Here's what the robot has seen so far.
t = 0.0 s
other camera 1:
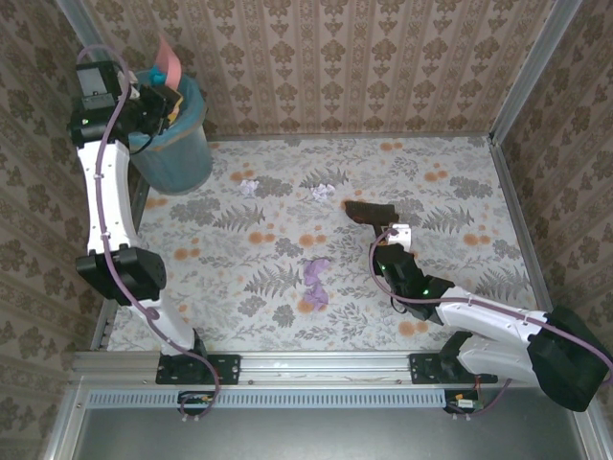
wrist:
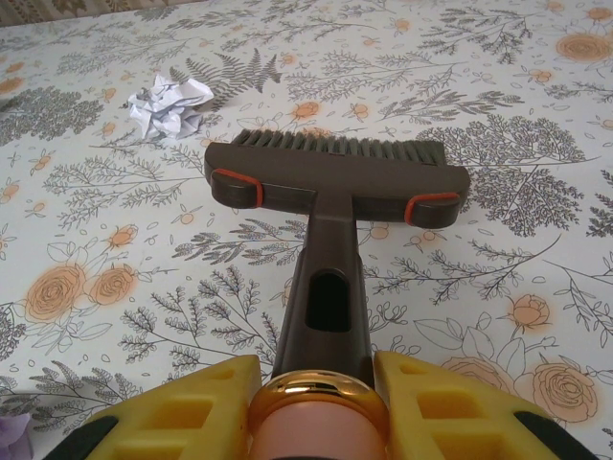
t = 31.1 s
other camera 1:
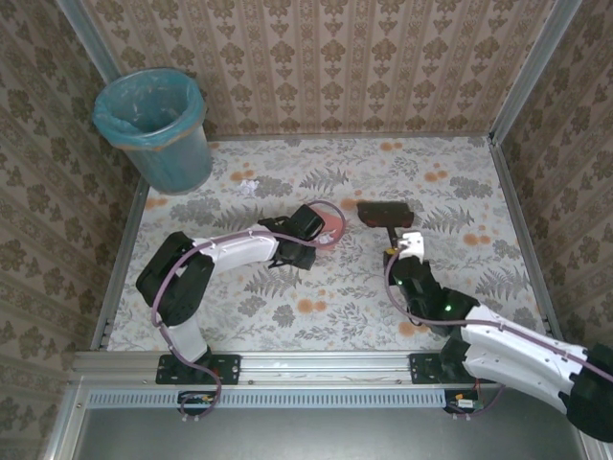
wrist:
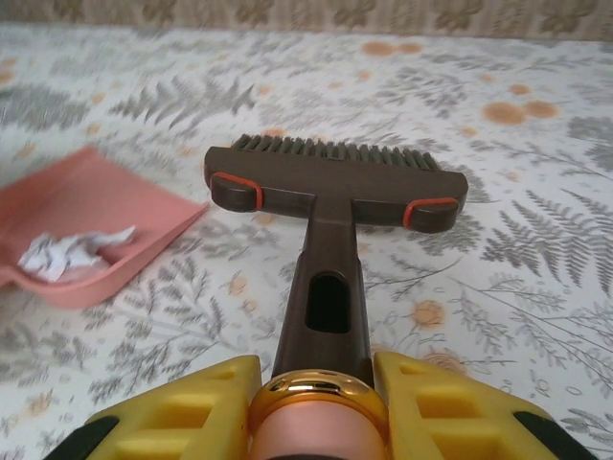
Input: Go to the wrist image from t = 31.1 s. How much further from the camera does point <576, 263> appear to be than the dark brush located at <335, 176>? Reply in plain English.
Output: by 3.1 inches
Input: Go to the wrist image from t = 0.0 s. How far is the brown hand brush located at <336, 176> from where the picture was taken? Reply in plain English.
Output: Looks like 7.5 inches.
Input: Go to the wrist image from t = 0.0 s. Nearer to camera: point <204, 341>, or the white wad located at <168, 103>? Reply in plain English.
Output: That would be point <204, 341>.
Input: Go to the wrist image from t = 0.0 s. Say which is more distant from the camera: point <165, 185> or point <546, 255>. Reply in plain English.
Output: I'd go with point <165, 185>.
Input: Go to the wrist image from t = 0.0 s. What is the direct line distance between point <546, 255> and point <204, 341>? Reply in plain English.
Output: About 7.9 inches.
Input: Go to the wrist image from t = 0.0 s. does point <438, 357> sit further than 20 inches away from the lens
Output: No
